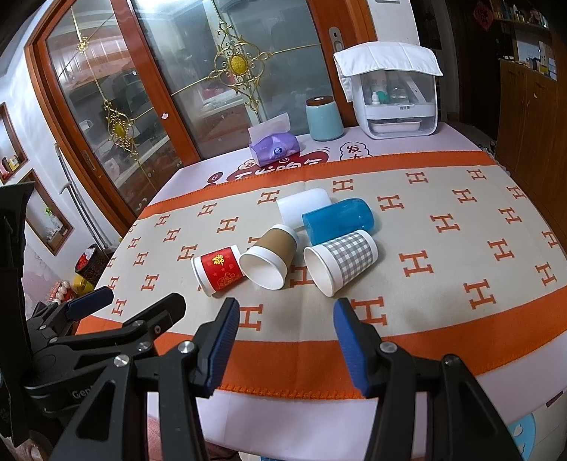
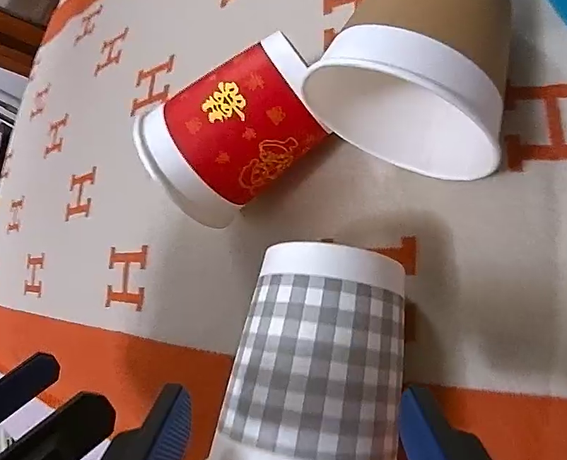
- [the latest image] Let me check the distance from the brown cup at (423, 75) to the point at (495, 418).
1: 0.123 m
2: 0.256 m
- 1
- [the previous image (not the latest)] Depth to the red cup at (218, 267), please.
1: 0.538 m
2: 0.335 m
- 2
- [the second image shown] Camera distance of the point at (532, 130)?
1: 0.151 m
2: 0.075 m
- 1
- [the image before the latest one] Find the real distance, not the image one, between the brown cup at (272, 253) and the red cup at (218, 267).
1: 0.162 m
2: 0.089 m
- 2
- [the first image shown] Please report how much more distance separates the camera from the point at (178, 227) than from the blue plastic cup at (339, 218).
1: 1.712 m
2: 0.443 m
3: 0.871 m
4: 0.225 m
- 4
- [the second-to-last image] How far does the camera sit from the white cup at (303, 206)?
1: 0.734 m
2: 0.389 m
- 2
